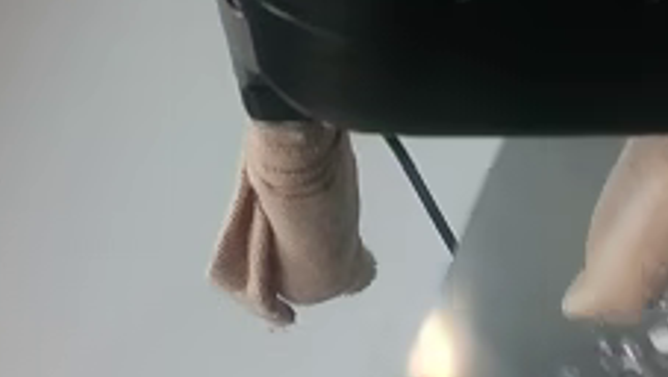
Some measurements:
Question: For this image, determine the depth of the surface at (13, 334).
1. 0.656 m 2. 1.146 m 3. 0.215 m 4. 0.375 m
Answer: 2

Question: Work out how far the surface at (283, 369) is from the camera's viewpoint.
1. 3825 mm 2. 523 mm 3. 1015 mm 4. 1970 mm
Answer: 3

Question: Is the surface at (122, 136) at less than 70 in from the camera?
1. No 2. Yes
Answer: 2

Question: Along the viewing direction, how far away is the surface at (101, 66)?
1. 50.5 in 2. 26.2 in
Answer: 1

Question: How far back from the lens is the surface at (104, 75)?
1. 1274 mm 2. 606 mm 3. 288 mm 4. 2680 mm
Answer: 1

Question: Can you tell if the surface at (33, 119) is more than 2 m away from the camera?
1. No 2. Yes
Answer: 1

